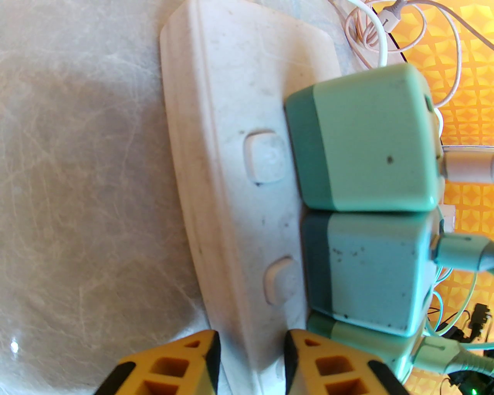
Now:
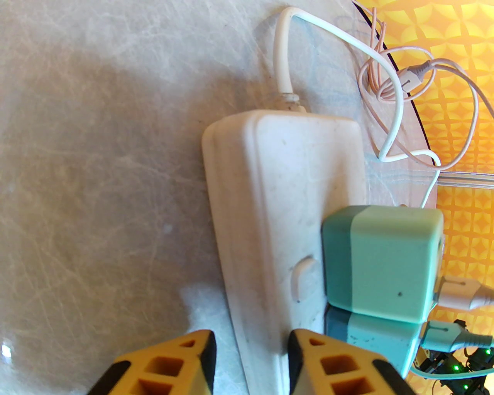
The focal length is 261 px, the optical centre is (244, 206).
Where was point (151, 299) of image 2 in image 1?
[125, 190]
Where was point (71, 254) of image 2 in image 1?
[50, 135]
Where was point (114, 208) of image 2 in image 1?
[97, 94]
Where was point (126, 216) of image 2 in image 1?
[106, 102]
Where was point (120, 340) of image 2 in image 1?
[87, 238]
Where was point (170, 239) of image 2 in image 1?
[148, 128]
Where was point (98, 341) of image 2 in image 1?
[63, 237]
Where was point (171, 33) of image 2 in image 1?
out of view
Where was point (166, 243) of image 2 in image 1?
[145, 131]
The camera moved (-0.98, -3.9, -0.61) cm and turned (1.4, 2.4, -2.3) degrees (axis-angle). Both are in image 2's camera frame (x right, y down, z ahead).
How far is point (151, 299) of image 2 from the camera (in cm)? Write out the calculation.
Match in image 1: (125, 190)
Lens distortion: too large to triangulate
Estimated depth ≈ 8.5 cm
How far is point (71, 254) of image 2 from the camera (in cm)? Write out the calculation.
Match in image 1: (50, 135)
Lens distortion: too large to triangulate
Estimated depth ≈ 6.6 cm
